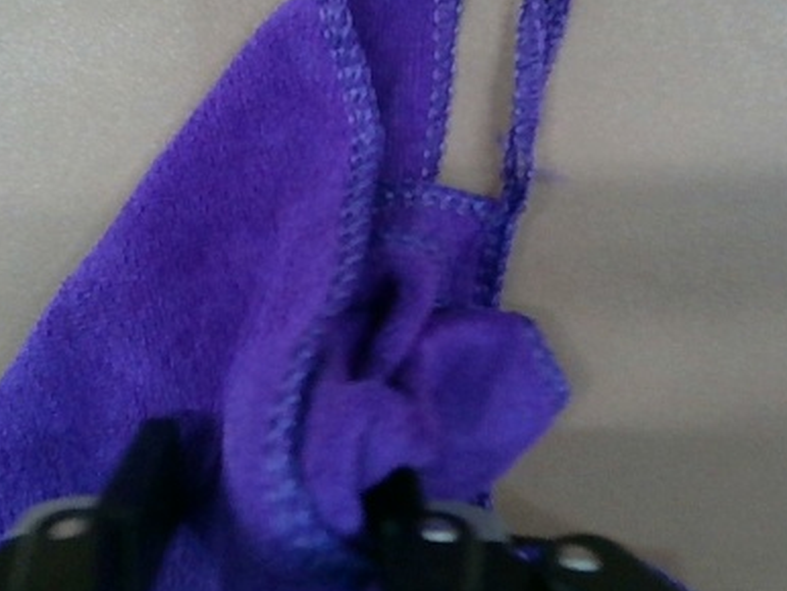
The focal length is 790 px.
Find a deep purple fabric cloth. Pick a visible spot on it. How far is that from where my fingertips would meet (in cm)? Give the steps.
Where the fingertips would meet: at (279, 465), depth ≈ 16.4 cm
Deep purple fabric cloth: at (292, 292), depth ≈ 14.4 cm
Forward = object depth − fingertip depth = 14.4 − 16.4 = -2.0 cm
Right of the fingertips ≈ 0.4 cm
Down from the fingertips ≈ -3.9 cm
Straight-line distance = √(forward² + right² + down²) = √((-2.0)² + 0.4² + (-3.9)²) = 4.4 cm
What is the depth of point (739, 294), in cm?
16.7
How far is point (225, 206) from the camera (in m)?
0.159
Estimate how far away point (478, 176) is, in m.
0.169
